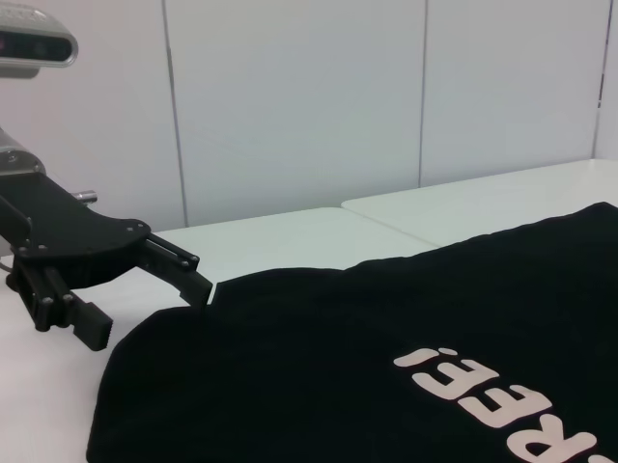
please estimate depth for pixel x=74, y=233 39.5 cm
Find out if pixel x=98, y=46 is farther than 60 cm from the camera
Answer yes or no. yes
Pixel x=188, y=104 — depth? 80.6 cm
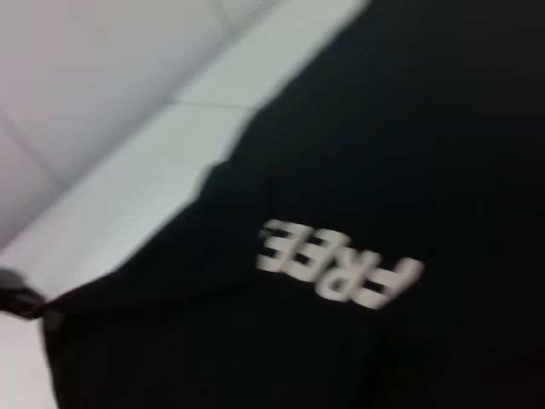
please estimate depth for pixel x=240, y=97 75.1 cm
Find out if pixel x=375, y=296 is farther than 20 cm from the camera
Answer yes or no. yes
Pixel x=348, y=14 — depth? 79.2 cm
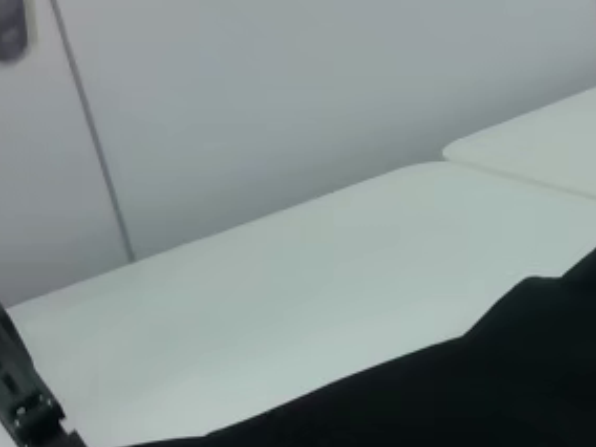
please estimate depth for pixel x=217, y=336 67.1 cm
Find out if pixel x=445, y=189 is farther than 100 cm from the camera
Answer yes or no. no
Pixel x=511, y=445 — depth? 47.1 cm
